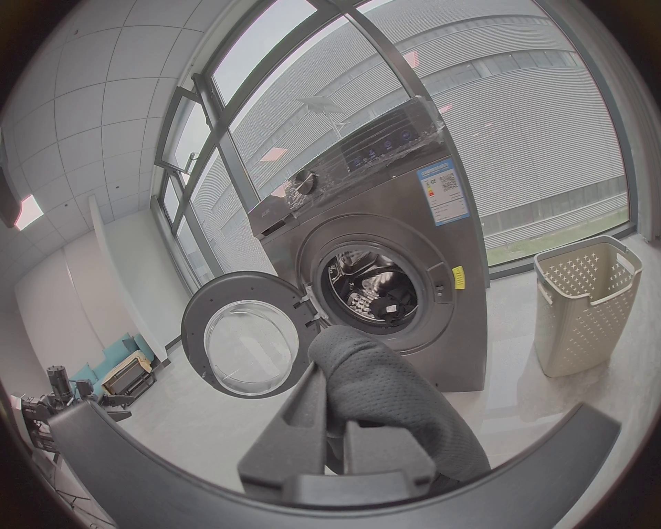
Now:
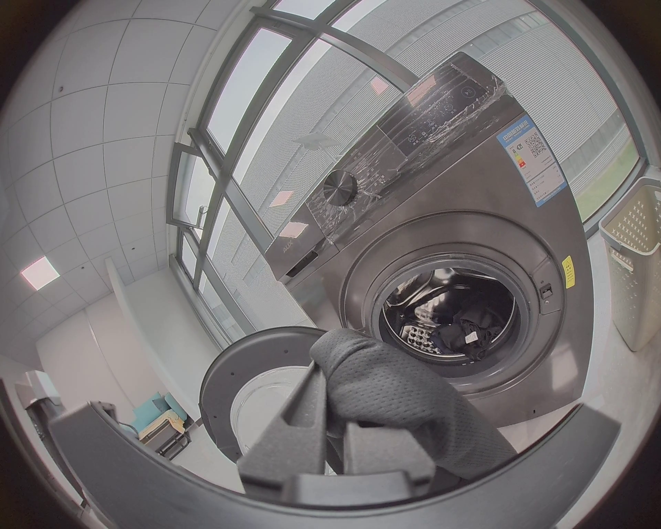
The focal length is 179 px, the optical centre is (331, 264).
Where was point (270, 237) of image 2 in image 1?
[253, 192]
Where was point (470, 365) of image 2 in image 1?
[386, 329]
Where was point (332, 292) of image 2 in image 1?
[293, 253]
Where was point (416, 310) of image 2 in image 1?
[363, 282]
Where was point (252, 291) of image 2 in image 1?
[229, 243]
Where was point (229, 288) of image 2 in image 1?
[208, 236]
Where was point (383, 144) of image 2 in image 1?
[338, 159]
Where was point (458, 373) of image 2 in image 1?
[375, 332]
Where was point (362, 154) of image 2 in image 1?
[324, 162]
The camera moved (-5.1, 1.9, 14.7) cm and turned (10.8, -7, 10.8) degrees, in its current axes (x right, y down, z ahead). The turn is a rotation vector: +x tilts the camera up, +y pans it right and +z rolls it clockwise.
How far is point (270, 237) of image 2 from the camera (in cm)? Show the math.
In image 1: (253, 192)
Lens distortion: too large to triangulate
Depth by eye: about 151.8 cm
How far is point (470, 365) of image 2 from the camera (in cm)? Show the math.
In image 1: (386, 329)
Lens distortion: too large to triangulate
Depth by eye: about 32.2 cm
